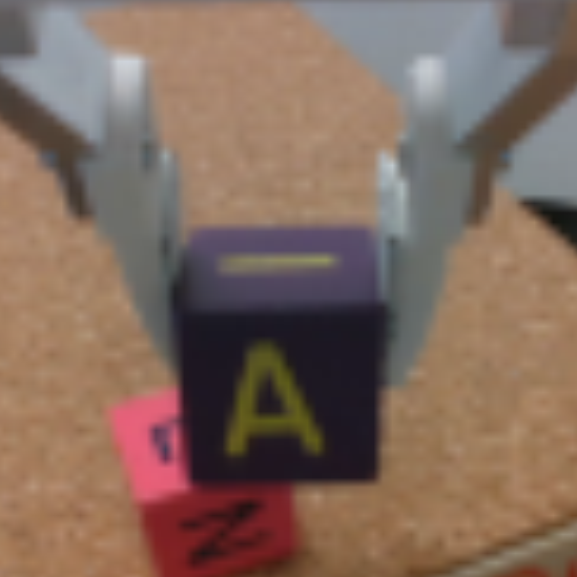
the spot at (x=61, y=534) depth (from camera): 25.3cm
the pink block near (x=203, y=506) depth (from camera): 22.2cm
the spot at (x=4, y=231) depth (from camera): 37.1cm
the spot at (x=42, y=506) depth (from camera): 26.2cm
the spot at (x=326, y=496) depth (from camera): 25.6cm
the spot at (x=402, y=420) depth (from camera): 27.6cm
